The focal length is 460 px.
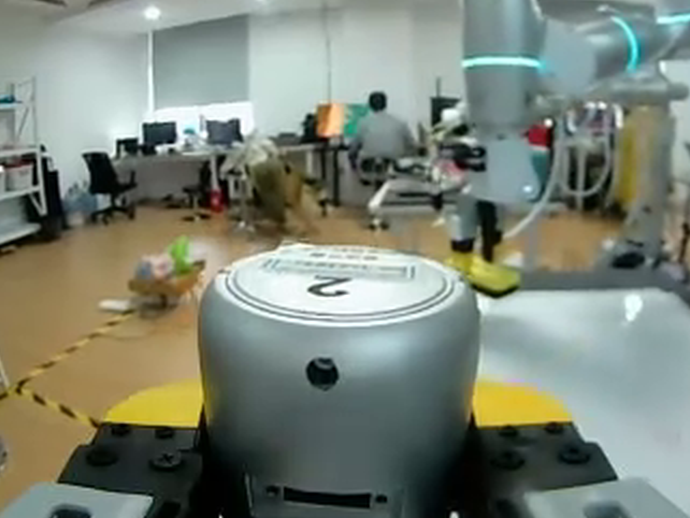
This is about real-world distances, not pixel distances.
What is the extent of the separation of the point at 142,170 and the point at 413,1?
4043 mm

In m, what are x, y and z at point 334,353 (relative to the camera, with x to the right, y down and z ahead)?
(-0.002, 0.014, 0.066)

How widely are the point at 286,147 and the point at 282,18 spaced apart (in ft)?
5.10

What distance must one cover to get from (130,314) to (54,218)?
2658 millimetres

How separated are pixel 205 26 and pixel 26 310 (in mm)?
4058

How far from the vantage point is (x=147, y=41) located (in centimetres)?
525.9

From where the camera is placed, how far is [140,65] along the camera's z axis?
5.28 meters

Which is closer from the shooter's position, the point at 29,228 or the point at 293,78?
the point at 29,228

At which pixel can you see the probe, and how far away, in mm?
(336,387), 66 mm

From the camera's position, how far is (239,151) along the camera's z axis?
436.5 cm

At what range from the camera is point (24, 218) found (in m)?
3.99

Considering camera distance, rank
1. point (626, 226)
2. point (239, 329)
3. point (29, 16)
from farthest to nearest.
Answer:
1. point (29, 16)
2. point (626, 226)
3. point (239, 329)

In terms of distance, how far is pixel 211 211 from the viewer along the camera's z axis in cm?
523.0

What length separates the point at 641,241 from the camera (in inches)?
81.01

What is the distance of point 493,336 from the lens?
584 millimetres

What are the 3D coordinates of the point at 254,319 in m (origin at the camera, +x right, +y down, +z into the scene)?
(-0.014, 0.010, 0.069)

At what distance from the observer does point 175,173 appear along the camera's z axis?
552.7 centimetres

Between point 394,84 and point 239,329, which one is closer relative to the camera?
point 239,329
